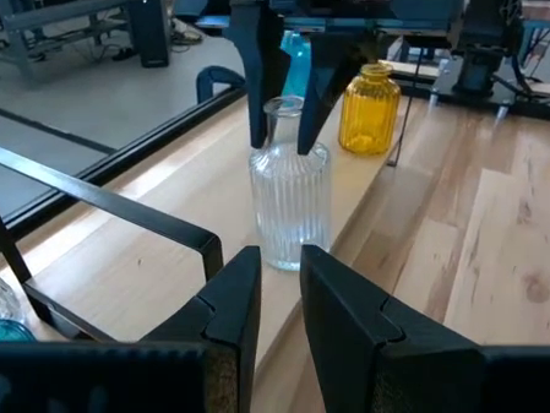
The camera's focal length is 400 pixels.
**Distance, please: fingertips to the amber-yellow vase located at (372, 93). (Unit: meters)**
Approx. 0.369 m.

